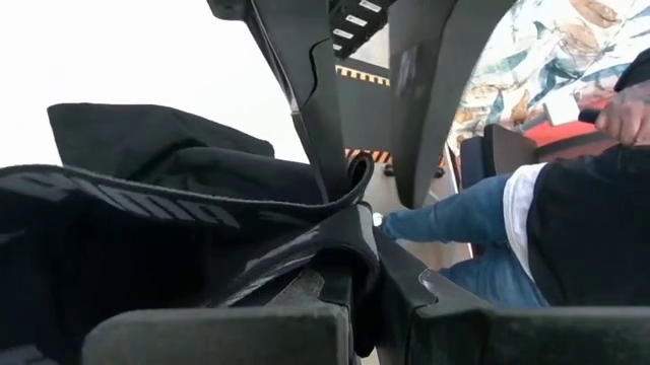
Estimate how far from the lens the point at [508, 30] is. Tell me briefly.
The point at [508, 30] has a depth from the camera of 2031 millimeters.
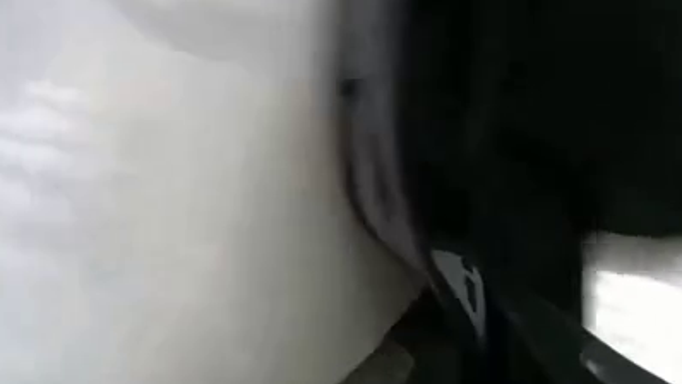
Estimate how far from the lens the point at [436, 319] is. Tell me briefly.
The point at [436, 319] has a depth from the camera of 80 millimeters.
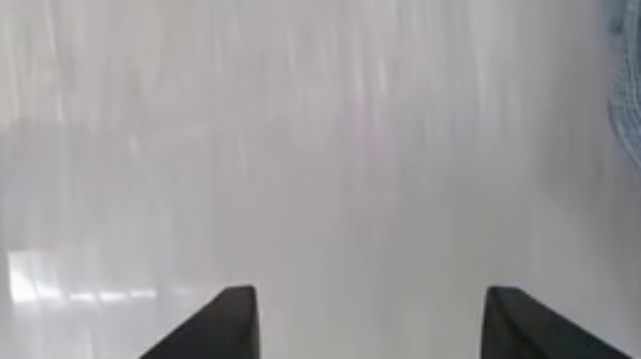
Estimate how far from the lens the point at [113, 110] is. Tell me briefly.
The point at [113, 110] has a depth from the camera of 280 millimeters.
